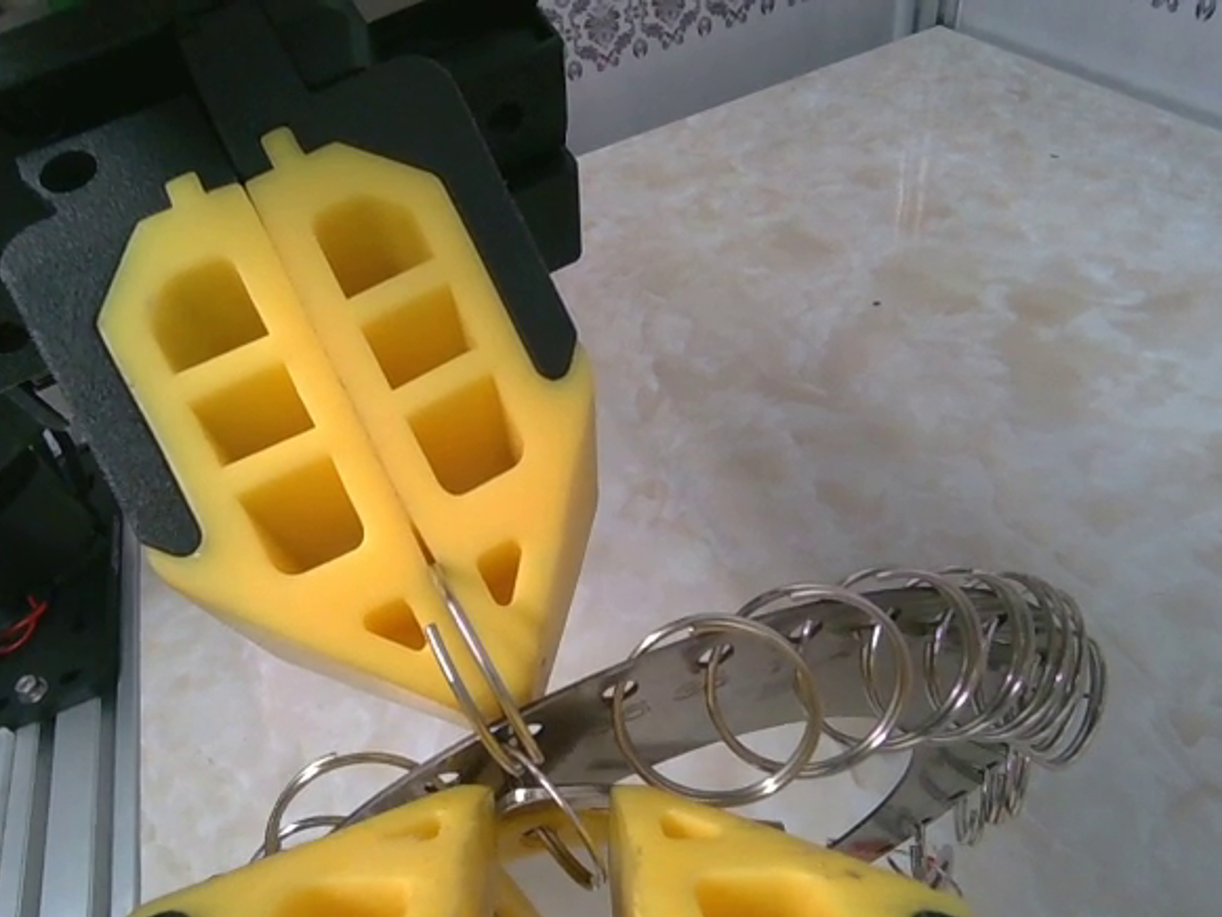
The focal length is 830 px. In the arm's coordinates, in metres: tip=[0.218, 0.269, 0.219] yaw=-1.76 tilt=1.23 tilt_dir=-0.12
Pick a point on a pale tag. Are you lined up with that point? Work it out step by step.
Pale tag: at (545, 903)
Where the gripper would land if it went straight down: (582, 887)
Gap right in the picture ≈ -0.006 m
Gap up in the picture ≈ 0.001 m
Picture right, in the arm's axes = (cos(yaw), sin(yaw)) = (cos(-1.76), sin(-1.76)) = (-0.188, -0.982)
Picture up, in the arm's axes = (-sin(yaw), cos(yaw)) = (0.982, -0.188)
Move = gap right * picture right + gap up * picture up = -0.006 * (-0.188, -0.982) + 0.001 * (0.982, -0.188) = (0.002, 0.006) m
Target = tip + move = (0.218, 0.269) + (0.002, 0.006) = (0.220, 0.275) m
Distance to move = sqrt(0.002^2 + 0.006^2) = 0.006 m
Lined up (within 0.02 m)? 0.006 < 0.02, so yes
